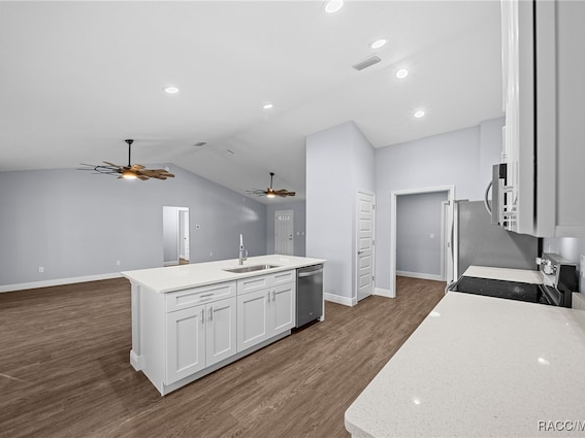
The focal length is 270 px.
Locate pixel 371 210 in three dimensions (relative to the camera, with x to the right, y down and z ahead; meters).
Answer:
(1.52, -0.16, 5.28)

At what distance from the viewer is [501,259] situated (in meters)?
3.02

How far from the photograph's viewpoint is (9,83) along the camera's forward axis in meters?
2.37

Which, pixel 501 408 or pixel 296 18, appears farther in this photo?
pixel 296 18

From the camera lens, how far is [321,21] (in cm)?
222

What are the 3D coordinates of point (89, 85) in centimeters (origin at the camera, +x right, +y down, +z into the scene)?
(-202, -133, 264)

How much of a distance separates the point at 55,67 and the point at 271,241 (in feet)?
30.6

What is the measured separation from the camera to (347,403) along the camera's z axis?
212 cm

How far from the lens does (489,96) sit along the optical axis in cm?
369

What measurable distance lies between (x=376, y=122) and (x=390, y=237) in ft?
6.98

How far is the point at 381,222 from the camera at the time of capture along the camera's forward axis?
5.39 meters

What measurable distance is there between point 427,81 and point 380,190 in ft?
7.67

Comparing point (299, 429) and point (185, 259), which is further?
point (185, 259)

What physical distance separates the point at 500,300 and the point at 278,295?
2.06 meters

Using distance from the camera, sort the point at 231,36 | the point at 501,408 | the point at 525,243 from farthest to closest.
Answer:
the point at 525,243 > the point at 231,36 > the point at 501,408

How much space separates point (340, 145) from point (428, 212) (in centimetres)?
364

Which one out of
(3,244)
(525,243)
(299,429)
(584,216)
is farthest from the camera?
(3,244)

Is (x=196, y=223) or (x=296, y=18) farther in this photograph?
(x=196, y=223)

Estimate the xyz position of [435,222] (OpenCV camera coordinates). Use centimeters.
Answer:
(352, 8, 684)

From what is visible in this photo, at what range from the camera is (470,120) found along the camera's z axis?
170 inches

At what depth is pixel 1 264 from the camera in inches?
215

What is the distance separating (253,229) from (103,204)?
5.21 m

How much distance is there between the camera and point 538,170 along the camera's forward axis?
1.66ft
